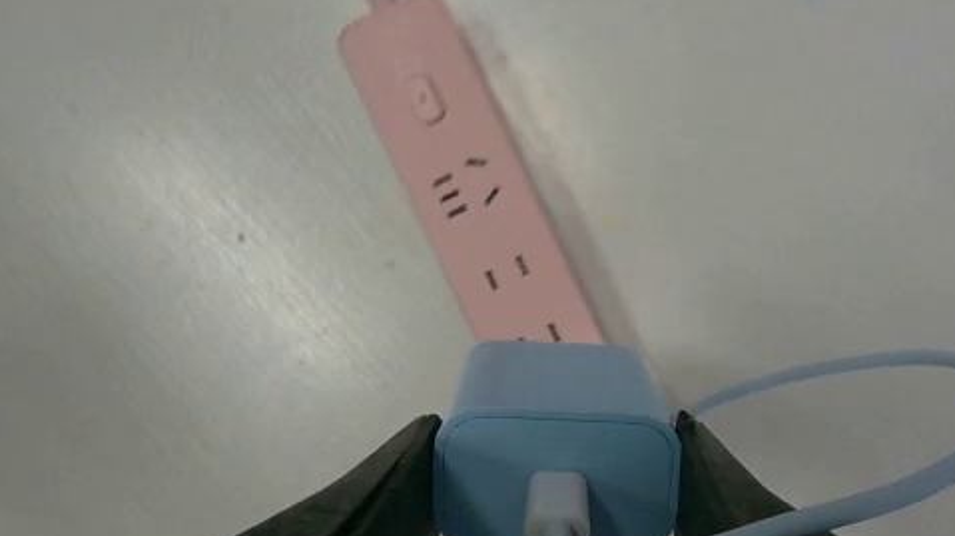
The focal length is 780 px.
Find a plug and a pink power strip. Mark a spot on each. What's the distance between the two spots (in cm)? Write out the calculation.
Plug: at (559, 423), depth ≈ 13.0 cm
Pink power strip: at (439, 122), depth ≈ 29.6 cm
Offset in the image plane ≈ 10.9 cm
Depth offset = 29.6 − 13.0 = 16.6 cm
Total distance = √(offset in the image plane² + depth offset²) = √(10.9² + 16.6²) = 19.9 cm
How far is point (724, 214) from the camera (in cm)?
32.1
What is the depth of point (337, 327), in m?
0.331
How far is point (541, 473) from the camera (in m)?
0.130
